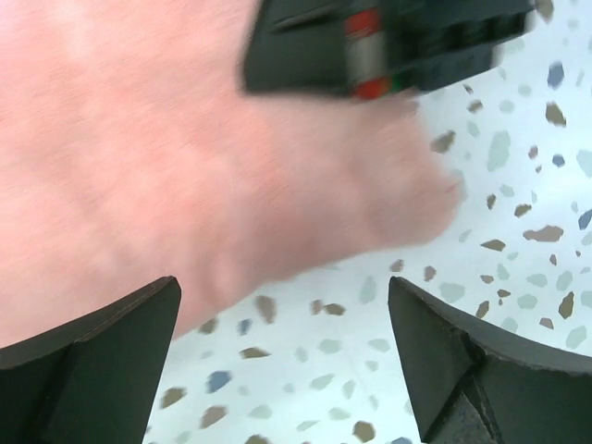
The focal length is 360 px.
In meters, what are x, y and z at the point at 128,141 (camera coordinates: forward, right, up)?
(0.201, -0.097, 0.046)

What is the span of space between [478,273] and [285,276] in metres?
0.137

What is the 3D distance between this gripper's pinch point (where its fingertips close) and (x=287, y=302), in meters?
0.095

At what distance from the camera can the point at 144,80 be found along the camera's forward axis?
20.0cm

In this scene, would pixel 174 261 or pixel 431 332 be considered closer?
pixel 431 332

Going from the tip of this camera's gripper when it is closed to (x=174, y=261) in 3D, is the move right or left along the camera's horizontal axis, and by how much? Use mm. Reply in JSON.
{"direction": "left", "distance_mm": 68}

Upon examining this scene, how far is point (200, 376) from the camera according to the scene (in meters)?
0.239

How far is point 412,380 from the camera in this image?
0.119 m

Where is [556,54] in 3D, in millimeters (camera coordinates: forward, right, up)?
(237, 169, 113)

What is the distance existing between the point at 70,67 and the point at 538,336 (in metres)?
0.355

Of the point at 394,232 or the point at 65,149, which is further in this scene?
the point at 394,232

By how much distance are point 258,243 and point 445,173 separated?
132mm

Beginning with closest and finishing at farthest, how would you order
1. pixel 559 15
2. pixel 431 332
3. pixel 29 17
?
pixel 431 332 → pixel 29 17 → pixel 559 15

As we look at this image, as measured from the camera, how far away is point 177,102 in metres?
0.203

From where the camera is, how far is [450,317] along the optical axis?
0.098 meters

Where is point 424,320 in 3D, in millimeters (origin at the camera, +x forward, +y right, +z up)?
(107, 36, -28)

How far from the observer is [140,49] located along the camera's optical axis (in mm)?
198

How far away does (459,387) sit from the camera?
0.084 m

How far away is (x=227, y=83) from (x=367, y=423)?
0.248 metres

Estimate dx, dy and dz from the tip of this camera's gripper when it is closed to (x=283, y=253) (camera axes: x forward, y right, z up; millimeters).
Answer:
(83, -4, 6)

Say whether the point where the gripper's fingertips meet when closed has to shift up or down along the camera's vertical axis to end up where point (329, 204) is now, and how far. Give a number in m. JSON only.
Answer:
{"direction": "up", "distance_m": 0.037}

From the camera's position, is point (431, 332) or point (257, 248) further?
point (257, 248)

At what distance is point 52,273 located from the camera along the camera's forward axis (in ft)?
0.682

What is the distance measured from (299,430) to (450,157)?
0.216 meters

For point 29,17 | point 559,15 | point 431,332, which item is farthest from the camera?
point 559,15

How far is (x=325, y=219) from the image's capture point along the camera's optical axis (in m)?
0.230

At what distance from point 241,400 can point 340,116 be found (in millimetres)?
200
